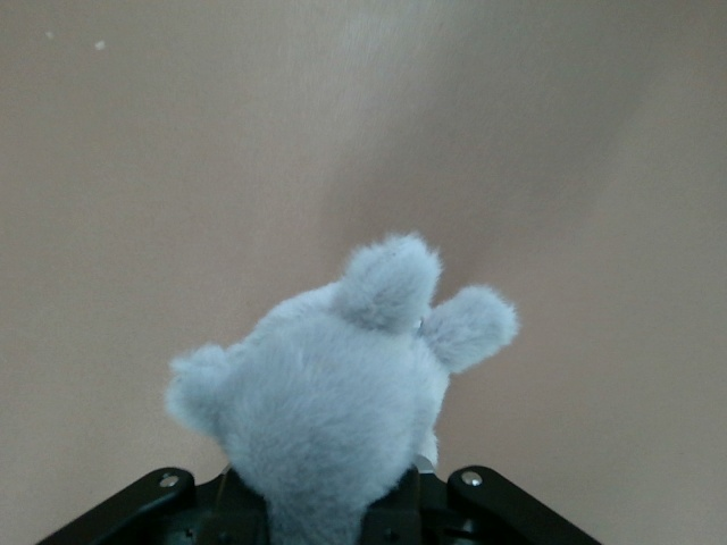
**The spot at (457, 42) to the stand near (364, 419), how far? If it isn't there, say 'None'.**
None

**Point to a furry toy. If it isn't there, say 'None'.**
(329, 399)

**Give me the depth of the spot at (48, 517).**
10.2 inches

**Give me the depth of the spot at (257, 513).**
3.6 inches

